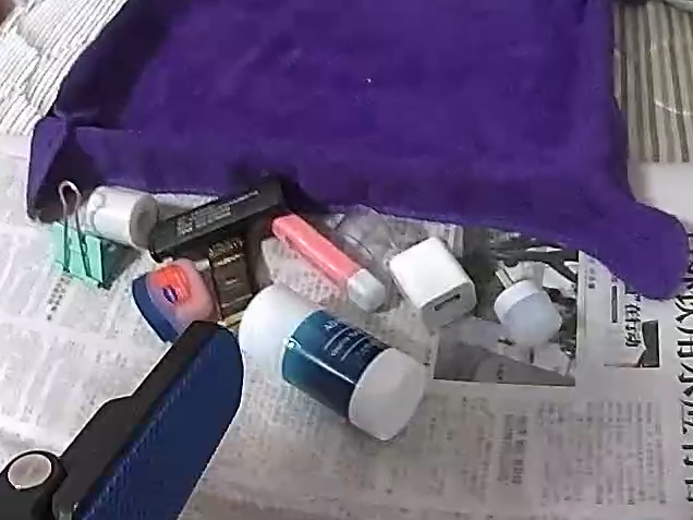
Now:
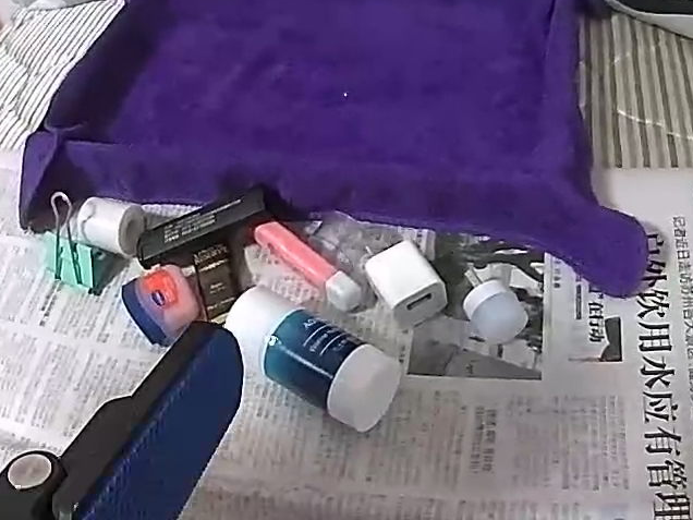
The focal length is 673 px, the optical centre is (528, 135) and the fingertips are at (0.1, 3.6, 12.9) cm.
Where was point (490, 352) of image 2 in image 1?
[521, 356]
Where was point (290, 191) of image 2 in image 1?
[306, 181]
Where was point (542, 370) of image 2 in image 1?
[575, 376]
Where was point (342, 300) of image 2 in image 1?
[365, 299]
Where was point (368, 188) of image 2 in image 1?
[386, 179]
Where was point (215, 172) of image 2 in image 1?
[227, 161]
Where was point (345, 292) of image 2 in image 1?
[368, 291]
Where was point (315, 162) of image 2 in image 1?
[330, 151]
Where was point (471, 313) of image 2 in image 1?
[502, 315]
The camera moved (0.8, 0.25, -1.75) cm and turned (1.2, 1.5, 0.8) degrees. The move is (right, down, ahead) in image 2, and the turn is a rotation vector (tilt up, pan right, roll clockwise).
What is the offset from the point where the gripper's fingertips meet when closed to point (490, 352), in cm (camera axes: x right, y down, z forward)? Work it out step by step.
In image 1: (521, 356)
Lens distortion: small
Without the rotation = (521, 356) rotated by (-1.2, -1.5, -0.8) degrees = (506, 372)
Disparity in y = 372 - 352 = 20 px
Pixels from centre = 372 - 135 = 237 px
Depth = (focal length · move down - pixels from centre · move ahead) / disparity = (673 · 0.25 - 237 · (-1.75)) / 20 = (168.25 - (-414.75)) / 20 = 583 / 20 = 29.1 cm
Right of the camera ≈ -1.7 cm
Down from the camera ≈ 9.8 cm
From the fingertips = (right, down, depth) - fingertips = (-1.7, 9.8, 29.1) - (0.1, 3.6, 12.9) = (-1.8, 6.2, 16.2) cm
Is that point where the fingertips would close? no
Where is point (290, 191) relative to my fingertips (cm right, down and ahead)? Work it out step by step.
In image 1: (306, 181)
Lens distortion: small
Without the rotation = (306, 181) rotated by (-1.2, -1.5, -0.8) degrees = (287, 199)
Disparity in y = 199 - 191 = 8 px, too small to triangulate
Depth ≈ 32.9 cm
Right of the camera ≈ -12.2 cm
Down from the camera ≈ 2.9 cm
From the fingertips = (right, down, depth) - fingertips = (-12.2, 2.9, 32.9) - (0.1, 3.6, 12.9) = (-12.3, -0.7, 20.0) cm
Is that point where the fingertips would close? no
